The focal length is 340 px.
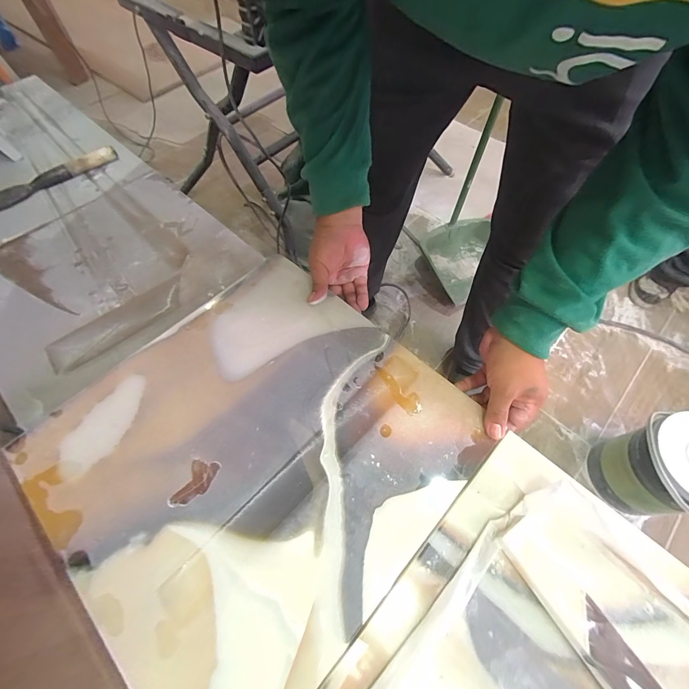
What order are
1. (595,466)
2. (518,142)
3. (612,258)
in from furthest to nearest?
(595,466) → (518,142) → (612,258)

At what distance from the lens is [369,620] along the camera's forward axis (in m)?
0.31

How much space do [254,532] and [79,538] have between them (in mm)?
180

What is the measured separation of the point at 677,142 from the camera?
25.7 centimetres

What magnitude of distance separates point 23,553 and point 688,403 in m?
1.29

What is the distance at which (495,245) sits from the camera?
1.996 feet

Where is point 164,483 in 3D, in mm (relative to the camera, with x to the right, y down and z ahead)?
(-199, 153, 371)

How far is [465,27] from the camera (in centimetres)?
25.1

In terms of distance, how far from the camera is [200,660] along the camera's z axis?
29.6 cm

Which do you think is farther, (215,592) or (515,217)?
(515,217)

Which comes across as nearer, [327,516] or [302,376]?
[327,516]

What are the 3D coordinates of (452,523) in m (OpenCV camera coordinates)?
(0.112, 0.185, 0.348)

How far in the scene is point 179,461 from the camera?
38.2cm

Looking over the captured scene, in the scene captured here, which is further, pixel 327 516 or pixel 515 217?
pixel 515 217

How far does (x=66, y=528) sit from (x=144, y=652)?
0.487 ft

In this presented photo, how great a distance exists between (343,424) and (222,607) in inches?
8.15

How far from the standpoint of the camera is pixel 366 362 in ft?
1.44

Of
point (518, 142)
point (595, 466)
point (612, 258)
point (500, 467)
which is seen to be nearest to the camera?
point (612, 258)

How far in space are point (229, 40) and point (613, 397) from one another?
1.16 meters

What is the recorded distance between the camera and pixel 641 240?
300 mm

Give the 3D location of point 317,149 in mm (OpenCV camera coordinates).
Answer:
(-32, -236, 406)

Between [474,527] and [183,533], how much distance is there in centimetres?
29.9

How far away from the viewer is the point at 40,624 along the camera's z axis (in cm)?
27.2
